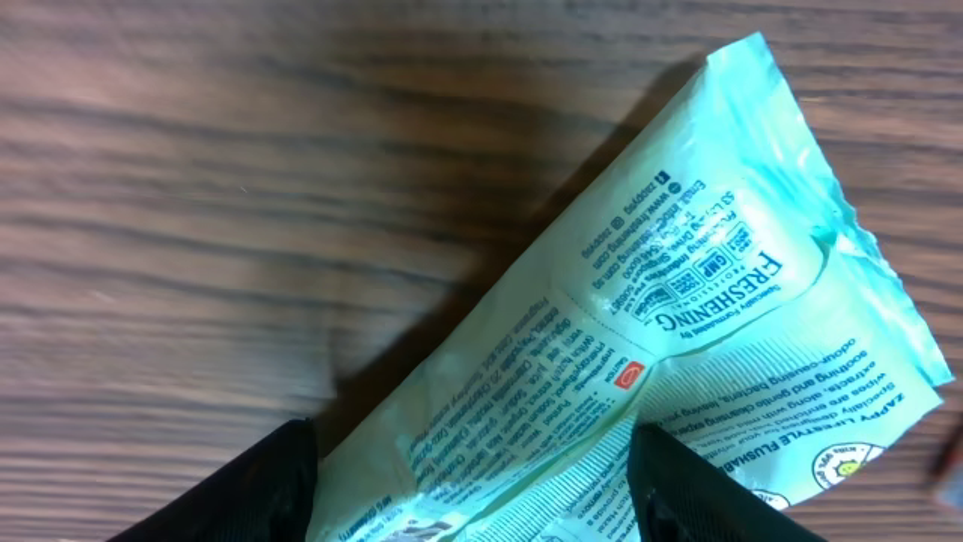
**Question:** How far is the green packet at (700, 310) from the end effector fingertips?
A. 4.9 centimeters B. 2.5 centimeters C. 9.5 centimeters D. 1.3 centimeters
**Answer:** A

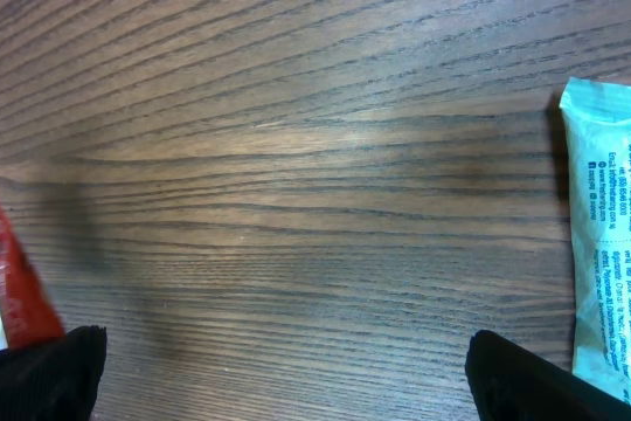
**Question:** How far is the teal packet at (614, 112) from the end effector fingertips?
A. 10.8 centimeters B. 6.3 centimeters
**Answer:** A

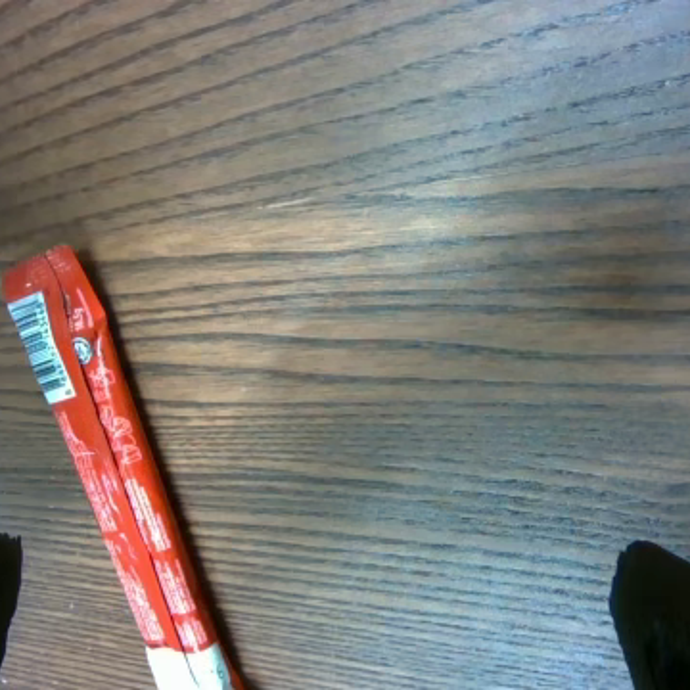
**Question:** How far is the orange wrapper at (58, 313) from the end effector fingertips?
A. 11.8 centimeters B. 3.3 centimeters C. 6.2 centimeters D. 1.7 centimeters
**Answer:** A

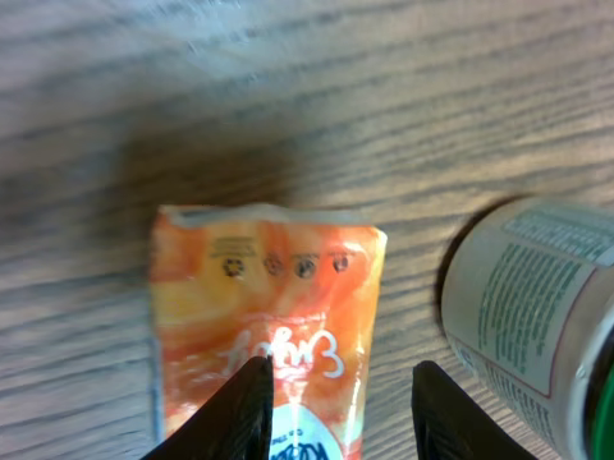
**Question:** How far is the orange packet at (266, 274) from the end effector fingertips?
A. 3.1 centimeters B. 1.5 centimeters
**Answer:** A

